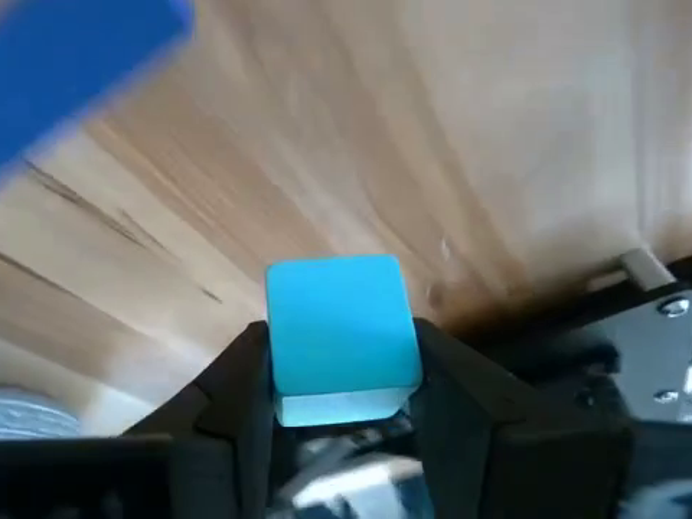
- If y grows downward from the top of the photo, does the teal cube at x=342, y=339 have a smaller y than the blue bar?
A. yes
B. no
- B. no
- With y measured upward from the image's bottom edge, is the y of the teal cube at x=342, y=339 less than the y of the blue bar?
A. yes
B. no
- A. yes
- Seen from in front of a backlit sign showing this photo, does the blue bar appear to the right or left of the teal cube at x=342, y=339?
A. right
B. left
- B. left
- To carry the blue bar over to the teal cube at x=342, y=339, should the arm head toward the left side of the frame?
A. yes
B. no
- B. no
